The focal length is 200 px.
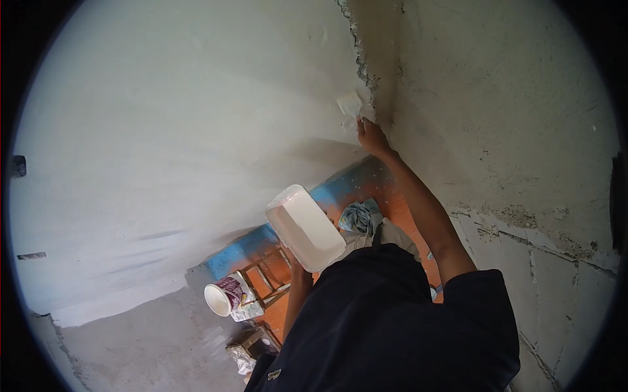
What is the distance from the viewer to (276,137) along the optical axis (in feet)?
1.796

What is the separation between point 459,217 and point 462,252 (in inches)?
28.11

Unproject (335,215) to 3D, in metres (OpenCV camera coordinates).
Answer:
(0.130, 0.094, 1.527)

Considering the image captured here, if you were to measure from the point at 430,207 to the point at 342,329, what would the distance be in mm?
306

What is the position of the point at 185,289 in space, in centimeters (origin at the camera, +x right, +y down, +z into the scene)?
(-135.5, 87.8, 157.5)

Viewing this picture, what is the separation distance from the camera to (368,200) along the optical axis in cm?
147.5

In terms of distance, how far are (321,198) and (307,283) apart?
113.4 centimetres

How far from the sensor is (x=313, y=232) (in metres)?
0.484

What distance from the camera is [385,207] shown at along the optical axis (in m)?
1.413

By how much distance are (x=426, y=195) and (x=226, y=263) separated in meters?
2.053

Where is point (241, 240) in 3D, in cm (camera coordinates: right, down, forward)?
(-74.3, 36.1, 182.9)

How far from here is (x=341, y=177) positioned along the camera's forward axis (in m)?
1.526

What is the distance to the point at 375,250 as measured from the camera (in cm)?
50.3

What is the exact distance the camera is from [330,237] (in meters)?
0.438

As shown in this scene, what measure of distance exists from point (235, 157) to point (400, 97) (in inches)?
23.60

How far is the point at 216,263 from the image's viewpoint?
1920 millimetres

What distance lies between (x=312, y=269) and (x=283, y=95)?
386mm

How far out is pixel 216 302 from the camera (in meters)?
0.903
